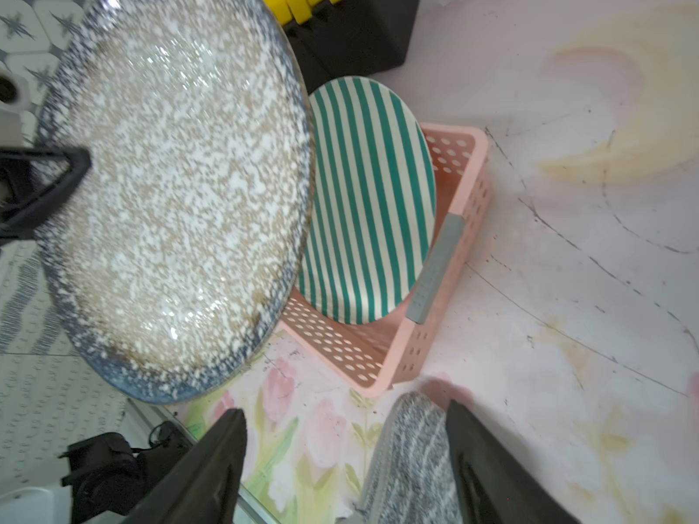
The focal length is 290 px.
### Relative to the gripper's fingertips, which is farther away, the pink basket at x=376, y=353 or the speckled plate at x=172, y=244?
pink basket

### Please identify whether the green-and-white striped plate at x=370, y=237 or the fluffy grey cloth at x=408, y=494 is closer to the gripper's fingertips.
fluffy grey cloth

